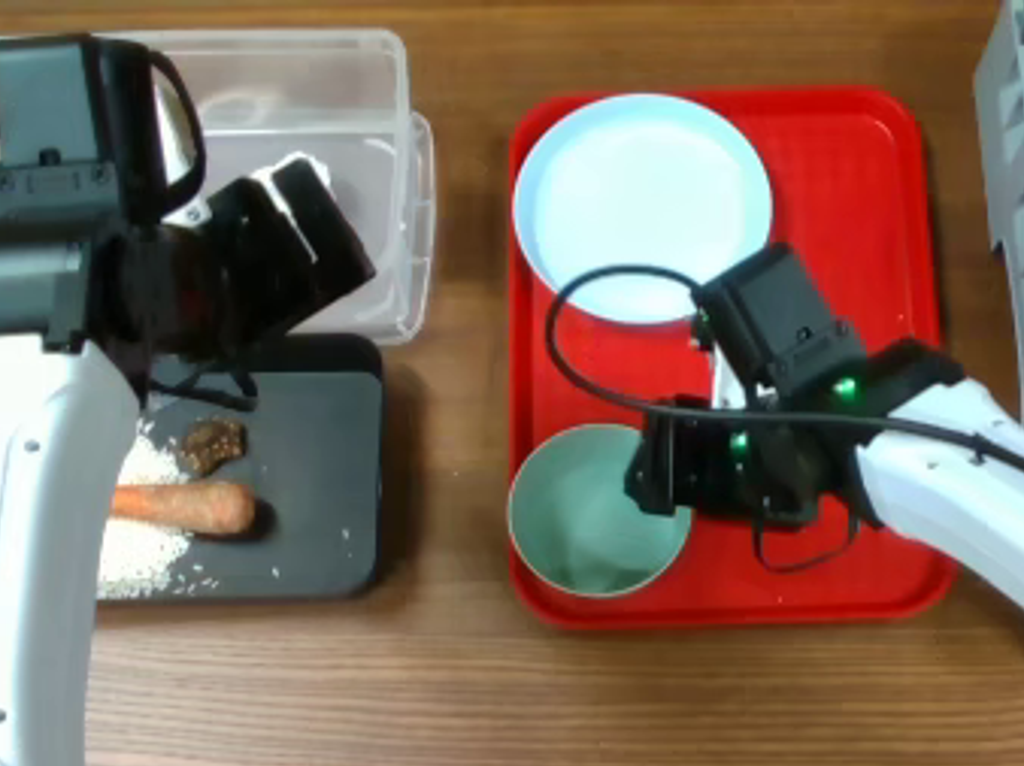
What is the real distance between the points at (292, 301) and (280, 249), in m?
0.024
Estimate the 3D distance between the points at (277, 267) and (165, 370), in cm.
7.7
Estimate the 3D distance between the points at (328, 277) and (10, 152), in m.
0.169
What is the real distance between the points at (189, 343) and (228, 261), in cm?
4.3
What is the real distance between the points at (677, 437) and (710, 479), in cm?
3.1
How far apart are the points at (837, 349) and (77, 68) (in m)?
0.356
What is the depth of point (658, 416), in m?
0.800
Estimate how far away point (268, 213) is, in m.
0.652
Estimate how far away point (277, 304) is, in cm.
66.1
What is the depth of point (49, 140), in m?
0.531
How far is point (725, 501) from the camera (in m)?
0.790
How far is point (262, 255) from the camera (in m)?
0.657
